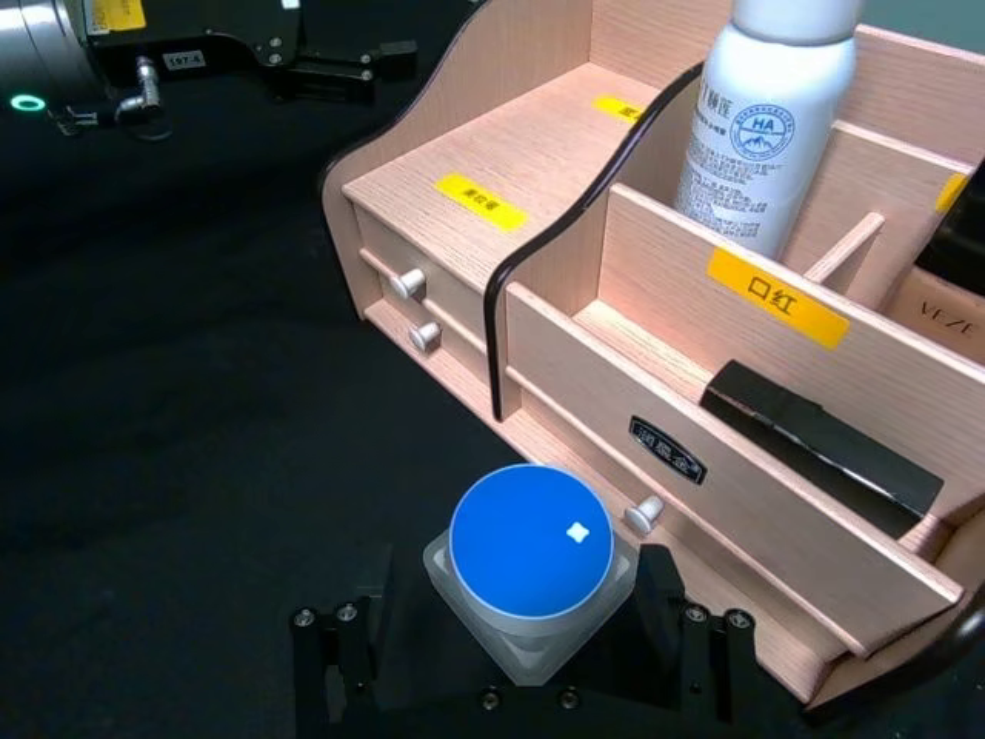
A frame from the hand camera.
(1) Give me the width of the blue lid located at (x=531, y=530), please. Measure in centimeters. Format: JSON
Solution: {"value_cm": 5}
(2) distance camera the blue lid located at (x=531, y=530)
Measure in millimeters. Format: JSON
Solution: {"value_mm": 199}
